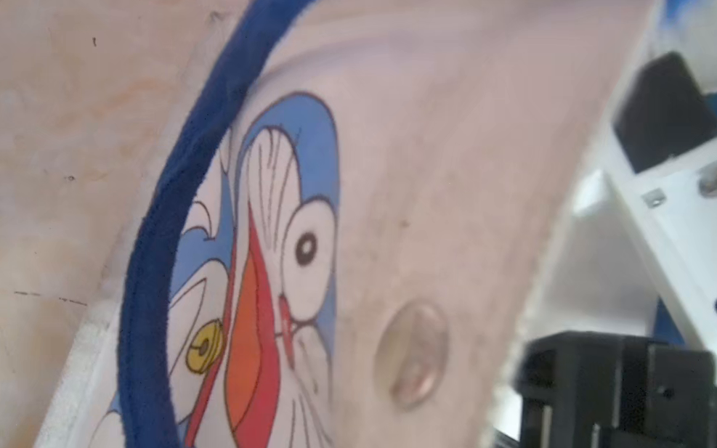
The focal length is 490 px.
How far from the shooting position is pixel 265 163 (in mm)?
146

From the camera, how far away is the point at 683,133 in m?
0.143

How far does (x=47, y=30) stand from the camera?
0.358 metres

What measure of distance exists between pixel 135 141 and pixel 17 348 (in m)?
0.146

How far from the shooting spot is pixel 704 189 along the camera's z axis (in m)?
0.141

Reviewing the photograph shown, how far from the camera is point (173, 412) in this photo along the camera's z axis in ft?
0.513

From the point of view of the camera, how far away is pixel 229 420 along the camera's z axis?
141 millimetres

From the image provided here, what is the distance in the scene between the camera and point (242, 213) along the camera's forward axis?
15.6 centimetres

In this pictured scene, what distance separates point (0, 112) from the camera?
33.2cm

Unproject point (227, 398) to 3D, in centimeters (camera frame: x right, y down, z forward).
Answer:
(-3.9, 5.0, 14.5)

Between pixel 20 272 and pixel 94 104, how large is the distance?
0.118 metres

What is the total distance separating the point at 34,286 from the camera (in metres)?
0.307

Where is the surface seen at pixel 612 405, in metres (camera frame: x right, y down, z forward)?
(0.060, 0.040, 0.111)

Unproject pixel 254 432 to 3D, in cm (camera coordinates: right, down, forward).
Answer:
(-2.9, 5.4, 13.2)
